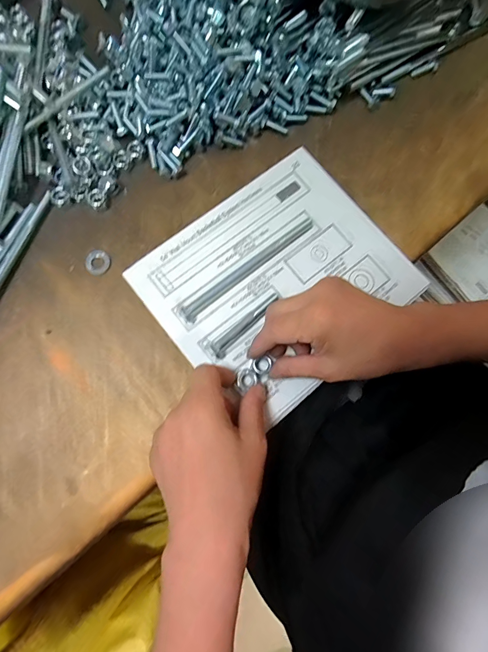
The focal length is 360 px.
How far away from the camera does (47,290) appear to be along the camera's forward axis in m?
0.34

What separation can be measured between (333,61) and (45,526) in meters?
0.52

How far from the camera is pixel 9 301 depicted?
33.8 centimetres

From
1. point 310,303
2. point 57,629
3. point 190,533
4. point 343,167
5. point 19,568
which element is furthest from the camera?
point 57,629

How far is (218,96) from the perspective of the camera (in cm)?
36.0

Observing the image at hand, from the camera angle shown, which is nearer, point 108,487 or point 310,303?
point 310,303

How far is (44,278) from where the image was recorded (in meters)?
0.34

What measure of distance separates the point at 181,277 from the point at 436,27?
1.354ft

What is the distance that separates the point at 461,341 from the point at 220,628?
24.3 centimetres

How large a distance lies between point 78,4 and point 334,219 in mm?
399

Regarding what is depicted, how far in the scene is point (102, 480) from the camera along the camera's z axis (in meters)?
0.31

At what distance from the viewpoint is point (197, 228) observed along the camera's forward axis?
1.139 ft

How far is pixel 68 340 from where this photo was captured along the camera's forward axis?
0.33 metres

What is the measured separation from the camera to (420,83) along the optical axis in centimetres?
41.0

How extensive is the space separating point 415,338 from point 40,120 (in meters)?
0.40

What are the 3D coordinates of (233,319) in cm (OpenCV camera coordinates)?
(-1.0, -0.6, 33.1)

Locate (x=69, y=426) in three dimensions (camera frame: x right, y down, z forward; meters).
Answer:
(-0.157, 0.091, 0.320)

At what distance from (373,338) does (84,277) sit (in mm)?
271

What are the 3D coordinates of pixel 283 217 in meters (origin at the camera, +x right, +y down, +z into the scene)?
(0.040, -0.108, 0.354)

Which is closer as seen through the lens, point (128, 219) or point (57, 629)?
point (128, 219)

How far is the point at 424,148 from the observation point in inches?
15.42

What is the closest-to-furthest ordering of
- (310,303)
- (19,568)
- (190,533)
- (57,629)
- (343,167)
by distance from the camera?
(190,533) < (310,303) < (19,568) < (343,167) < (57,629)

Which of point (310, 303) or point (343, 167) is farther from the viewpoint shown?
point (343, 167)
